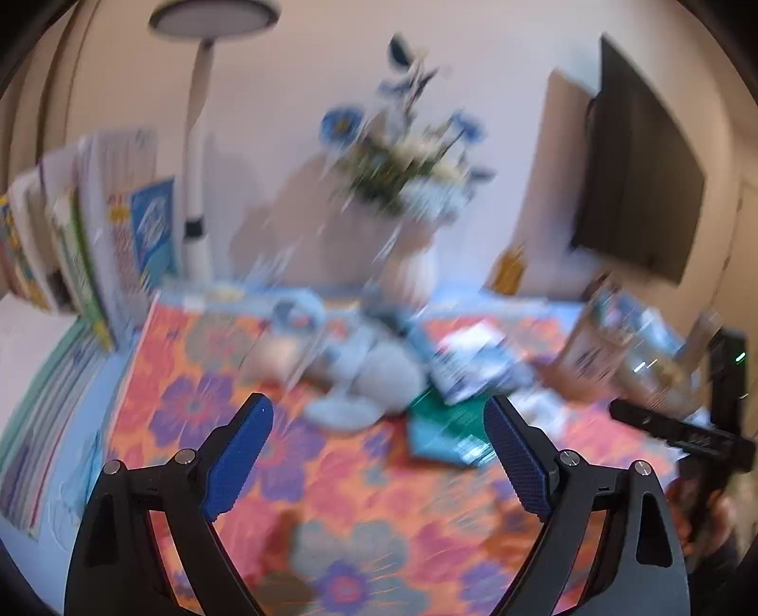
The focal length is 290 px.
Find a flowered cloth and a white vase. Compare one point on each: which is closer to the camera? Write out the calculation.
Flowered cloth: pixel (335, 525), depth ≈ 18.9 cm
White vase: pixel (409, 276), depth ≈ 43.0 cm
Comparison: 18.9 < 43.0
Closer to the camera: flowered cloth
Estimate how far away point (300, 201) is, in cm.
44.8
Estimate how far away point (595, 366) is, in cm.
30.3
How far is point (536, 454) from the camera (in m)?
0.068
